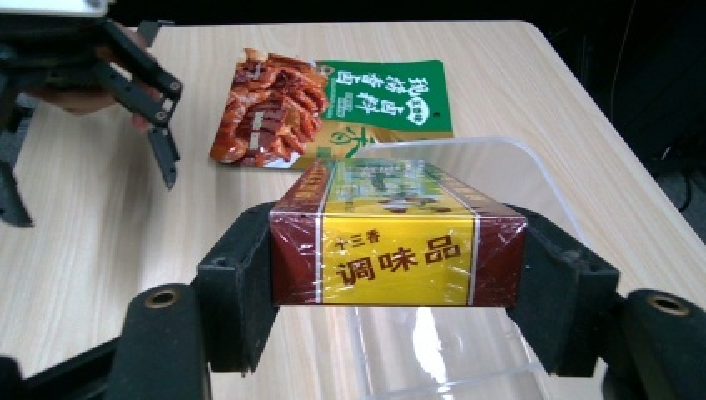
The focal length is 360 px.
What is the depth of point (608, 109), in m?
1.226
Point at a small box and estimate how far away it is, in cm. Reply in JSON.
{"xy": [393, 237], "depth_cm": 8.0}
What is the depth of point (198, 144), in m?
0.340
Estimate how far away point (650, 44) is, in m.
1.097
